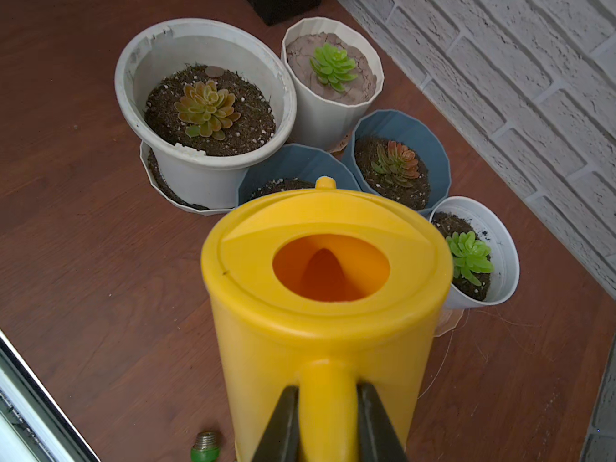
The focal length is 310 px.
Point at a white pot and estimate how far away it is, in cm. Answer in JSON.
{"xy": [182, 42], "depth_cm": 33.6}
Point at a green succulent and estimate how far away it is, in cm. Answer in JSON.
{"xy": [470, 251], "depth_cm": 37.9}
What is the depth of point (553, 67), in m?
0.507
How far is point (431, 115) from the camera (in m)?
0.624
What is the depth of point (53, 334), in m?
0.312
